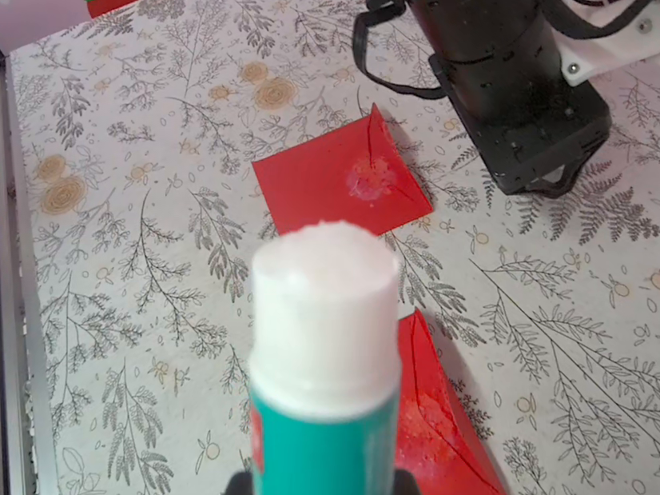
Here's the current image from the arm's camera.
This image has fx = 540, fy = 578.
The distance from the camera to the small white cap at pixel <324, 365> is 0.06 m.
